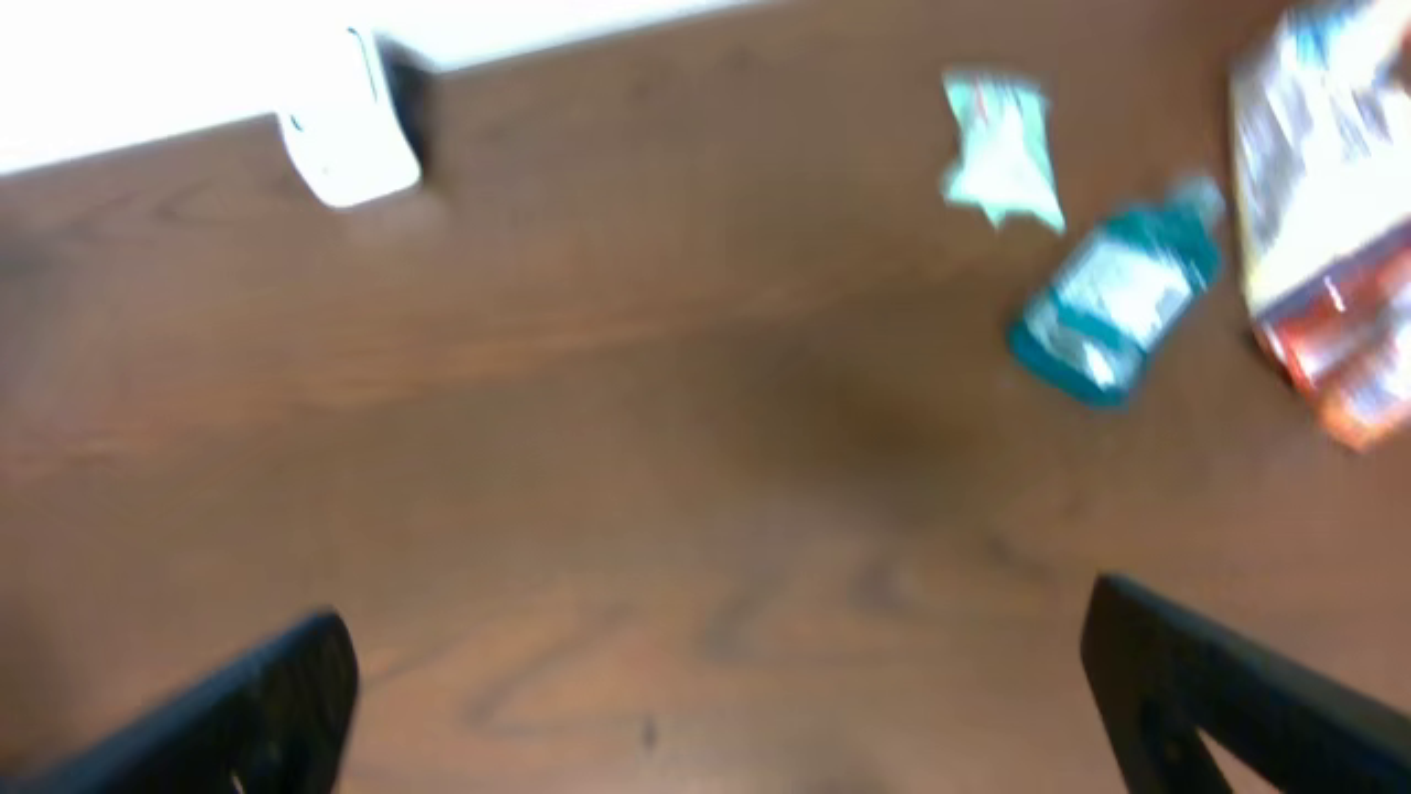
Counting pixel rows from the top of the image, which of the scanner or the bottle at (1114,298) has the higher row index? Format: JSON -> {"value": "the bottle"}
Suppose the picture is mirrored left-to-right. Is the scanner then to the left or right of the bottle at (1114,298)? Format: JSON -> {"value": "right"}
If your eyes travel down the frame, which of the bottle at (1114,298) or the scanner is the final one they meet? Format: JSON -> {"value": "the bottle"}
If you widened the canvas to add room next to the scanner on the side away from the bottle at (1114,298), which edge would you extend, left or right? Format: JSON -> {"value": "left"}
